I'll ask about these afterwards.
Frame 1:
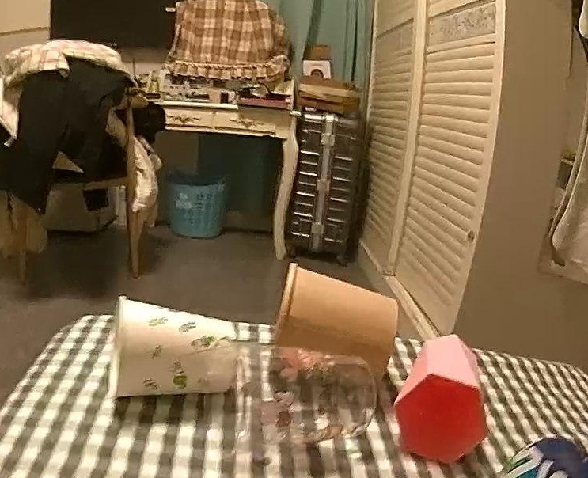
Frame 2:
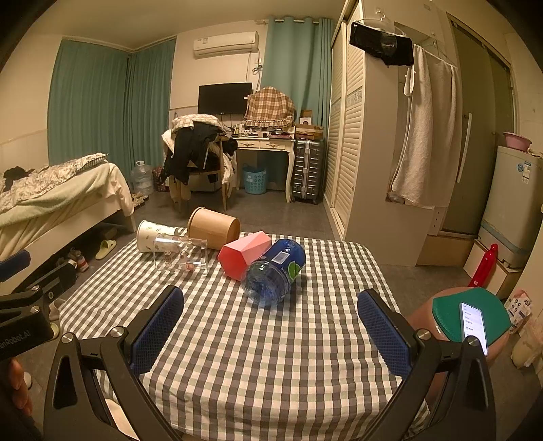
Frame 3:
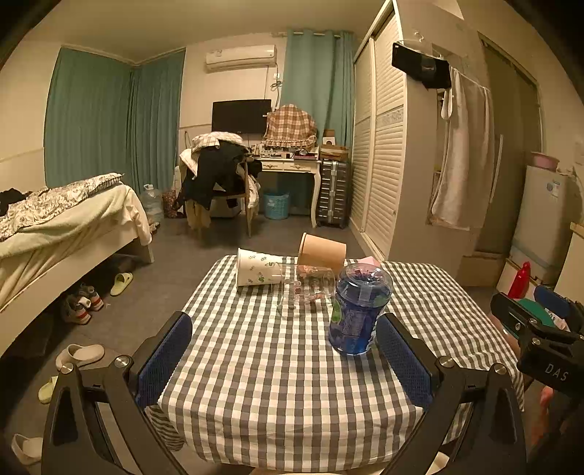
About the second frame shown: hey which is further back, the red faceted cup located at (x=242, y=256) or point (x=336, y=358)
red faceted cup located at (x=242, y=256)
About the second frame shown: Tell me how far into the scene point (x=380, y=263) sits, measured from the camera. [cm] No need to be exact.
125
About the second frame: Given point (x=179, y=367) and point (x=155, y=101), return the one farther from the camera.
point (x=155, y=101)
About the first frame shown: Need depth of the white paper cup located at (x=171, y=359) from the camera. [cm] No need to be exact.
30
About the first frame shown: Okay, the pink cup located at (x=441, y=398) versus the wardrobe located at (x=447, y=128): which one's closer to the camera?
pink cup
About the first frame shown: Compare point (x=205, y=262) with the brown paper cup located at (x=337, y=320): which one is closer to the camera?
brown paper cup located at (x=337, y=320)
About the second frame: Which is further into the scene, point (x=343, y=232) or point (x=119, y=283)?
point (x=343, y=232)
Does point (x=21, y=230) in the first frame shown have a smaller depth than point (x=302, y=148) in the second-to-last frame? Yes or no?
Yes
